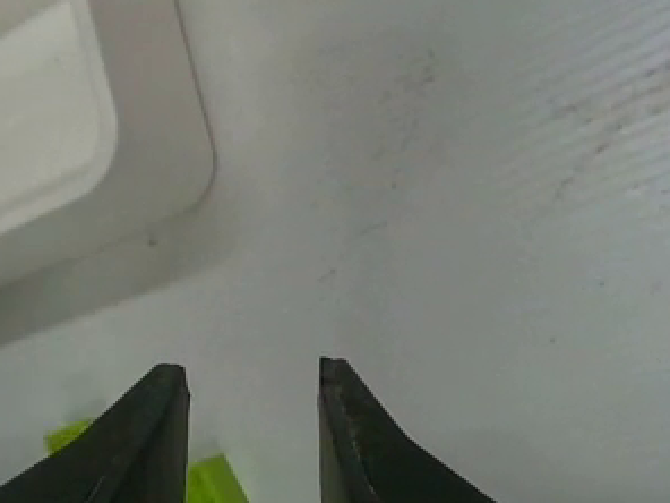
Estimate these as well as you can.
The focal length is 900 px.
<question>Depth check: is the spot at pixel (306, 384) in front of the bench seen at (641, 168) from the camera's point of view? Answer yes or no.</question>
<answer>No.</answer>
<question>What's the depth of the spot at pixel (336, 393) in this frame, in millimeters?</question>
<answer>126</answer>
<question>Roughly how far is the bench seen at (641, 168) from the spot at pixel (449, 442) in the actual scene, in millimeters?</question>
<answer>79</answer>
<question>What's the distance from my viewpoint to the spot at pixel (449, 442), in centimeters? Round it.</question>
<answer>22</answer>
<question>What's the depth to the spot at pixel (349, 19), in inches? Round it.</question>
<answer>9</answer>
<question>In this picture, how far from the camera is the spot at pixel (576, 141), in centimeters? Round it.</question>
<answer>21</answer>
